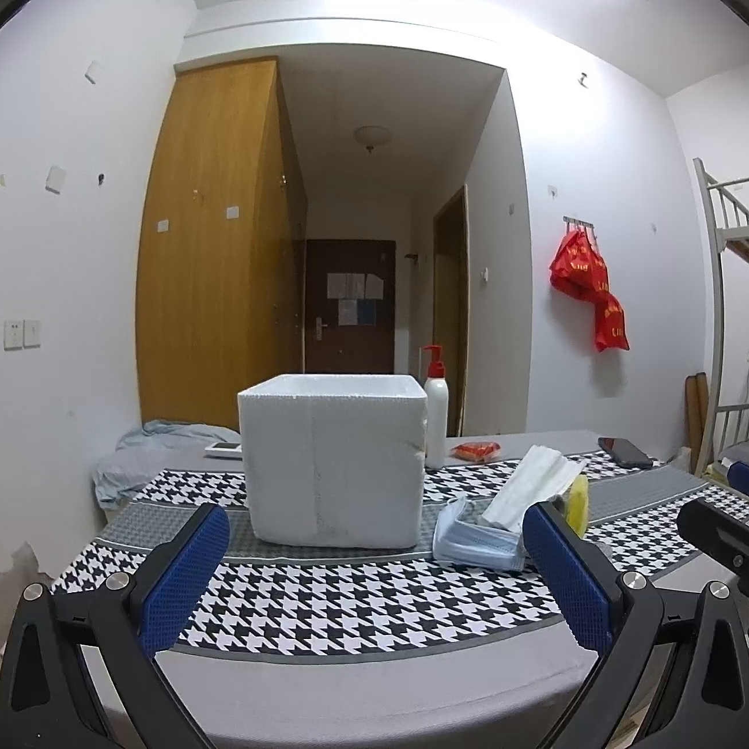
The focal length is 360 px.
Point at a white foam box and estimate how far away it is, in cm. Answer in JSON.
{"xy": [332, 446], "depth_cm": 32.0}
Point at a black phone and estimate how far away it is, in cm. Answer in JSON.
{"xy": [626, 456], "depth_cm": 54.4}
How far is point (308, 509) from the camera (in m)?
0.33
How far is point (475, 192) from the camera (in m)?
1.96
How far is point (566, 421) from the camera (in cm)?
158.0
